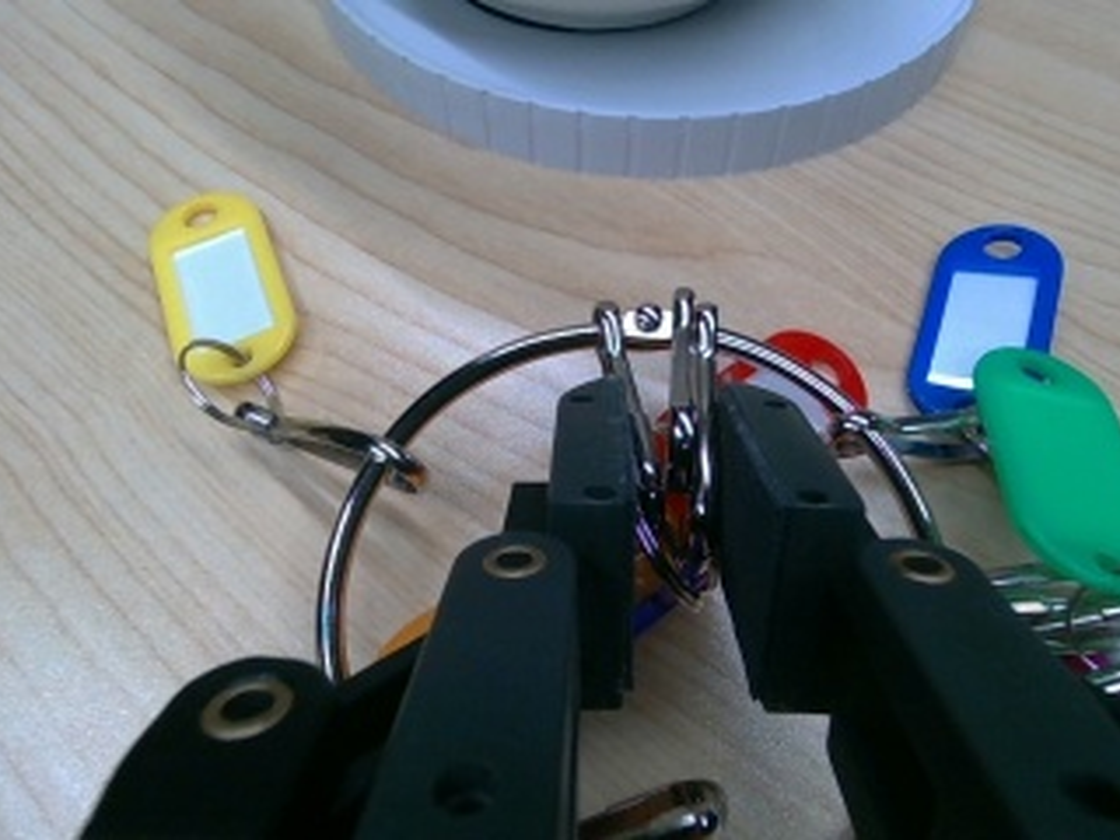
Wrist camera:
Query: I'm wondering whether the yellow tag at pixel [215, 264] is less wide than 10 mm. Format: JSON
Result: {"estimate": false}
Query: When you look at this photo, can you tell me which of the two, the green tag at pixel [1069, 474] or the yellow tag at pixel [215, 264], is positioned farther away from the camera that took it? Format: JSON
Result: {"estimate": "yellow tag"}
